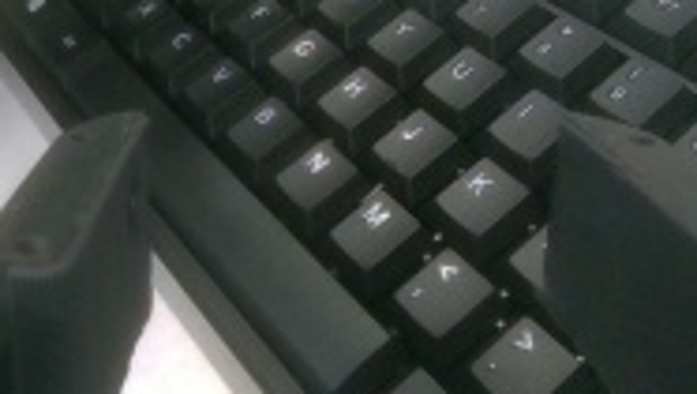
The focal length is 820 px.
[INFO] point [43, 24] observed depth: 220mm
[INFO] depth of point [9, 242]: 70mm
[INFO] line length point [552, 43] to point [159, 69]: 94mm
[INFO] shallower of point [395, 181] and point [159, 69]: Point [395, 181]
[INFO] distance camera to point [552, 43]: 176mm
